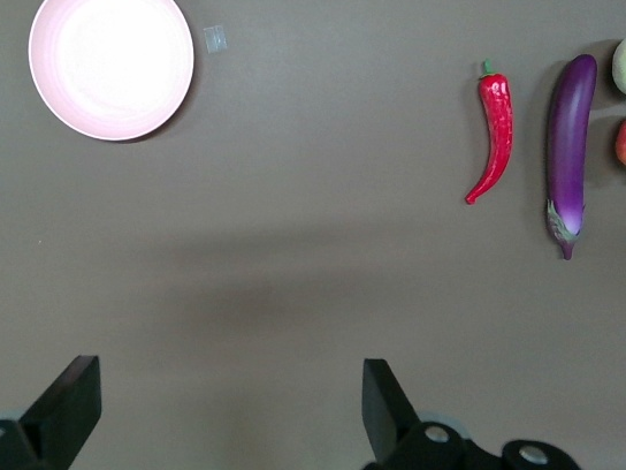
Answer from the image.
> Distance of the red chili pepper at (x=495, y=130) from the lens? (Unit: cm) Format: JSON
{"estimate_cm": 54.1}
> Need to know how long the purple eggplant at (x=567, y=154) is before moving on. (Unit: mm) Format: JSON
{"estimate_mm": 226}
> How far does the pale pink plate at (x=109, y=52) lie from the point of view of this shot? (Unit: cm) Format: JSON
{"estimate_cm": 54.1}
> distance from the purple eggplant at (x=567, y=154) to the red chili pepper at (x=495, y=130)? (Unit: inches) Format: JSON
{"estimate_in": 3.5}
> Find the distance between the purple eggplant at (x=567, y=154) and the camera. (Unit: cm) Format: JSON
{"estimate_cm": 52.9}
